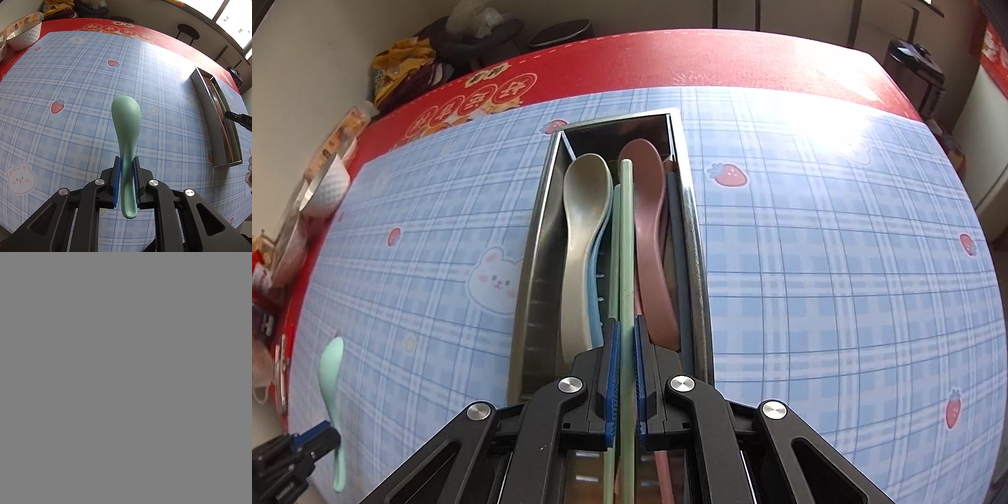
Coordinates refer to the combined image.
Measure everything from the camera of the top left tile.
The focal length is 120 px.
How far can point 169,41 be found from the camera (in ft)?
1.325

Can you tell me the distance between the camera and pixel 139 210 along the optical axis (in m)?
0.141

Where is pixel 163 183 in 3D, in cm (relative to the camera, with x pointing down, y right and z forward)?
(4.1, 2.6, 7.4)

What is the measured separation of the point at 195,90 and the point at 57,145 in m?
0.341

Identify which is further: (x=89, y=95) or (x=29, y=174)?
(x=89, y=95)

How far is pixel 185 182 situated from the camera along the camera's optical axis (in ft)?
0.563

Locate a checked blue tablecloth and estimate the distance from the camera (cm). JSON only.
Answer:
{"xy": [68, 97], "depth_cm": 19.0}

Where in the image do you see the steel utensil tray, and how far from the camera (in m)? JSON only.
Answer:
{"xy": [214, 125], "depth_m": 0.208}

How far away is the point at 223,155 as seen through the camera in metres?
0.171

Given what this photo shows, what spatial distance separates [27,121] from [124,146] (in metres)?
0.177

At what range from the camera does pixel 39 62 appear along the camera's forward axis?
212mm

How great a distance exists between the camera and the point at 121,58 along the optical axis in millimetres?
264

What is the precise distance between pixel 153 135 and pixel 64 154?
0.143 metres

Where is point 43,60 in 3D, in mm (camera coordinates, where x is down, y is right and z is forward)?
(-170, -213, 217)

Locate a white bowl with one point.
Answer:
(25, 36)

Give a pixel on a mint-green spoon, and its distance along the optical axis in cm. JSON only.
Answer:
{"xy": [126, 124], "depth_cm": 11.5}

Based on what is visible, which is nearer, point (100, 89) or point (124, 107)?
point (124, 107)

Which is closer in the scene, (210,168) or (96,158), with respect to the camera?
(96,158)

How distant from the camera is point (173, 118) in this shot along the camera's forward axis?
0.219 m

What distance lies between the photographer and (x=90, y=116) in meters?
0.185

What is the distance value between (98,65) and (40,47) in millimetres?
235
